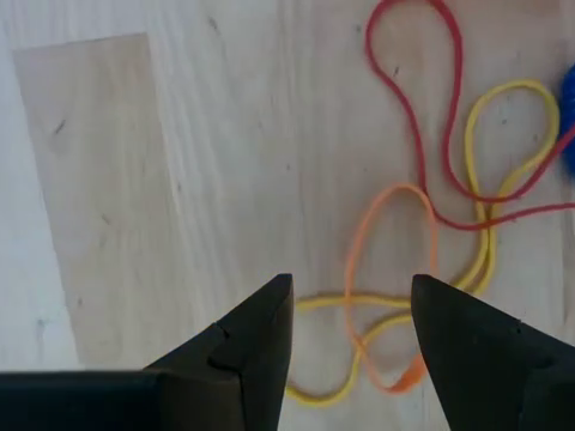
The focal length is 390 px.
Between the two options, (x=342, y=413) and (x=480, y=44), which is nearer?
(x=480, y=44)

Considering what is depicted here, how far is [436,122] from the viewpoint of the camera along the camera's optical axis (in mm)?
131

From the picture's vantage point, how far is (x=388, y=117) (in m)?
0.132

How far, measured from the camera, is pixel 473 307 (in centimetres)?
7.9

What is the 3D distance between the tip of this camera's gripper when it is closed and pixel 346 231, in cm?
3.5

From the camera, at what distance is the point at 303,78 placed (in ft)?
0.438

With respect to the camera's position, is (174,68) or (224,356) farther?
(174,68)

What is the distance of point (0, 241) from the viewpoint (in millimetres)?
153

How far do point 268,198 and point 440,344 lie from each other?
0.078 m

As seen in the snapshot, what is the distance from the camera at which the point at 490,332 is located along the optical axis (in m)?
0.067

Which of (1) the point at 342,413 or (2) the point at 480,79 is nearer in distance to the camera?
(2) the point at 480,79

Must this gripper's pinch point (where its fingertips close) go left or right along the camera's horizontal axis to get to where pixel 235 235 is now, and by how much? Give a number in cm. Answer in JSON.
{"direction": "left", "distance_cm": 3.8}

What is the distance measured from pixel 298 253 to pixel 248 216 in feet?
0.075

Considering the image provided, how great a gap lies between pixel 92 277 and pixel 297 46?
0.113 m

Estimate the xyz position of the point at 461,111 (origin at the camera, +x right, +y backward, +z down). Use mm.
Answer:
(60, -130, -36)

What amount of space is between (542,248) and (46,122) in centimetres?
18.4

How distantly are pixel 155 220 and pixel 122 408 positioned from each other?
116 millimetres

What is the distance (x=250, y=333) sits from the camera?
0.071 m

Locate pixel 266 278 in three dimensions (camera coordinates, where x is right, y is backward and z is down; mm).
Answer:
(-7, -145, 23)

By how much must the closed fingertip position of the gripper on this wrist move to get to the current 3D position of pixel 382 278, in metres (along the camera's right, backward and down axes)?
(0.016, -0.033, 0.003)

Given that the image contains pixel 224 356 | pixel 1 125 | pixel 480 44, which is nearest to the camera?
pixel 224 356

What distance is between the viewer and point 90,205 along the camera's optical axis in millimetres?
148

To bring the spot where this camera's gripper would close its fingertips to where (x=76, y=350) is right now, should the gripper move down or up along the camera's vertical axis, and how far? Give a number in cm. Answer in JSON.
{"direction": "down", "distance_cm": 3.3}

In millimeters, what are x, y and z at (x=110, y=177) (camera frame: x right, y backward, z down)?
(-64, -145, -14)

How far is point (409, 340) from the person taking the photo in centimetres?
14.3

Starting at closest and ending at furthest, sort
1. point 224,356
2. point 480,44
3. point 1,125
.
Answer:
point 224,356 < point 480,44 < point 1,125

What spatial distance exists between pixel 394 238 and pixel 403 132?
38 mm
